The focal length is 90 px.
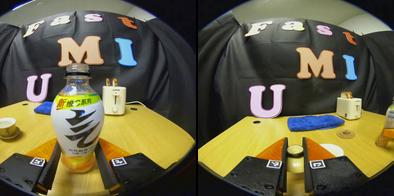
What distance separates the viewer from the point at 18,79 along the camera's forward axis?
0.63 m

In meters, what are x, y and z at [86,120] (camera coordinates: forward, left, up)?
(0.082, 0.010, -0.024)

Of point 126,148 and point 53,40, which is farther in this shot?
point 53,40

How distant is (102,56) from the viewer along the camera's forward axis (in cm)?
67.6

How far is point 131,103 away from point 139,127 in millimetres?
472

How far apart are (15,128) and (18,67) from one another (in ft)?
2.98

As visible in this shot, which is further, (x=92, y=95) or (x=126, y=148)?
(x=126, y=148)

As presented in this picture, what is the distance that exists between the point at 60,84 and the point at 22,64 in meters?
0.56

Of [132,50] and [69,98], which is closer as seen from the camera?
[69,98]

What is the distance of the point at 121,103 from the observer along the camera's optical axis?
501 mm

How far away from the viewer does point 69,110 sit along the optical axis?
7.8 centimetres

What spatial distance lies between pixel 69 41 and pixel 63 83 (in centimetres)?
45.6

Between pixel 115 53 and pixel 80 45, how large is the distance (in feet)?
1.05

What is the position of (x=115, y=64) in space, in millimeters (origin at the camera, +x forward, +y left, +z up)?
(716, -172, 328)

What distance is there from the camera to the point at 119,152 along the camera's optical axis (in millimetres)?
93

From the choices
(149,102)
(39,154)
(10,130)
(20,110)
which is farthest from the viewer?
(149,102)

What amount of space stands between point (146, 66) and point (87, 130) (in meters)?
0.92

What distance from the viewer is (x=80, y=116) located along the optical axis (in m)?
0.08

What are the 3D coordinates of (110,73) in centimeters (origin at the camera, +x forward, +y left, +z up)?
(73.1, -11.8, 24.4)

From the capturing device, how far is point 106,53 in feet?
2.21

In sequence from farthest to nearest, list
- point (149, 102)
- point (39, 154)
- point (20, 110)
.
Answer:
point (149, 102)
point (20, 110)
point (39, 154)

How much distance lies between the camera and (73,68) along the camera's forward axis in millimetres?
92

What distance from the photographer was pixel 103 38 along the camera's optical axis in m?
0.62
